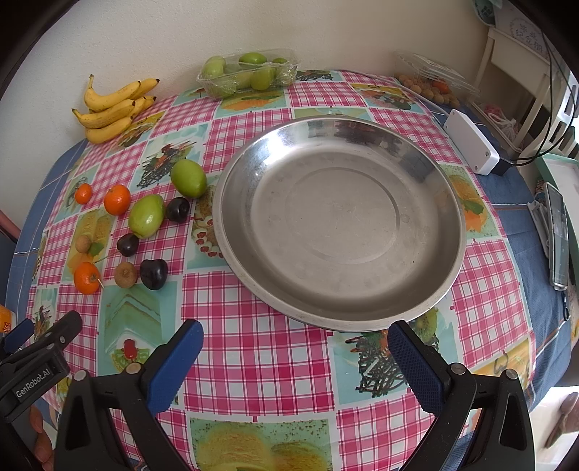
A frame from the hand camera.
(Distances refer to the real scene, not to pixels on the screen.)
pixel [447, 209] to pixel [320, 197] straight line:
0.131 meters
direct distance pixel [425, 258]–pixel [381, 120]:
0.228 meters
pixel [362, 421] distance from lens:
0.130 meters
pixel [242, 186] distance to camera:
0.206 meters
